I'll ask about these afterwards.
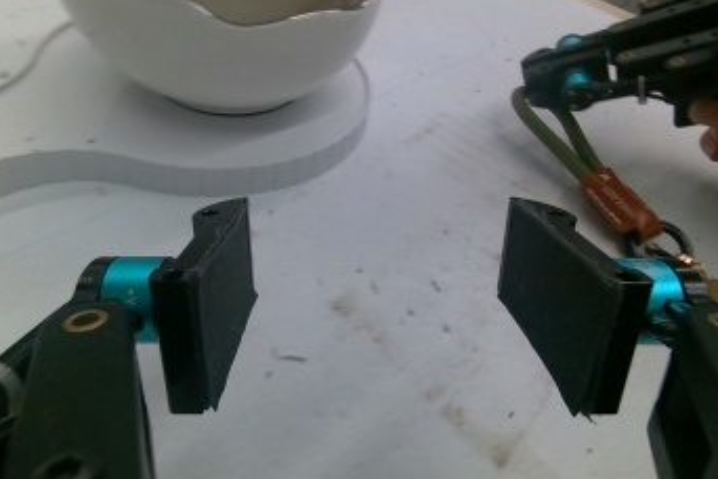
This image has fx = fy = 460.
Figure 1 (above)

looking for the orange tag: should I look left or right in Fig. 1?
Right.
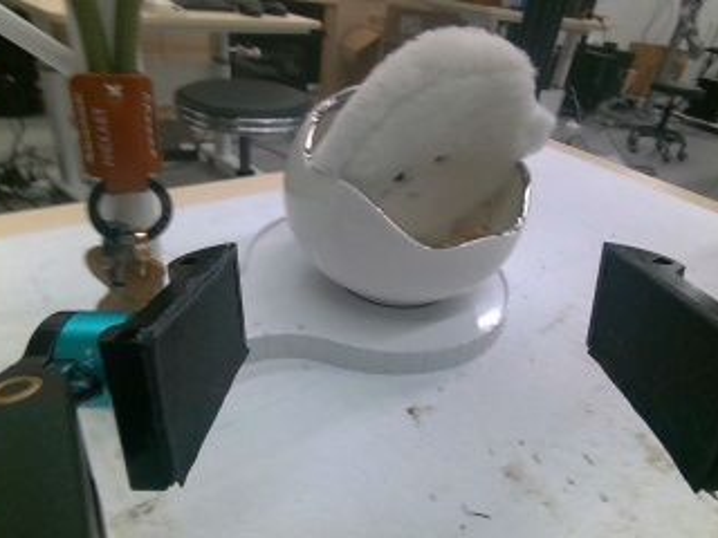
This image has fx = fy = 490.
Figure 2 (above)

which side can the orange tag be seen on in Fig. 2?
Left.
